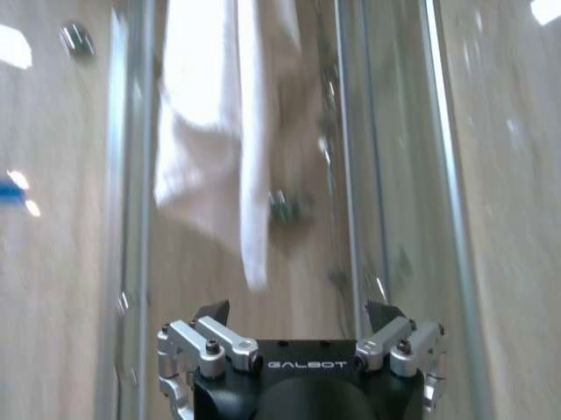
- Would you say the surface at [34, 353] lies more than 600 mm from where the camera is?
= Yep.
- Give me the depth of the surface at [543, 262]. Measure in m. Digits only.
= 0.621
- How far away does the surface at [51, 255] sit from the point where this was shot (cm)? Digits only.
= 89.6
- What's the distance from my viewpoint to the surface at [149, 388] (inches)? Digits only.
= 24.7
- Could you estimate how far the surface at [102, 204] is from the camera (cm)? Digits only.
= 98.6
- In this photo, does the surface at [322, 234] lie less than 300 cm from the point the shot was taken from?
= Yep.
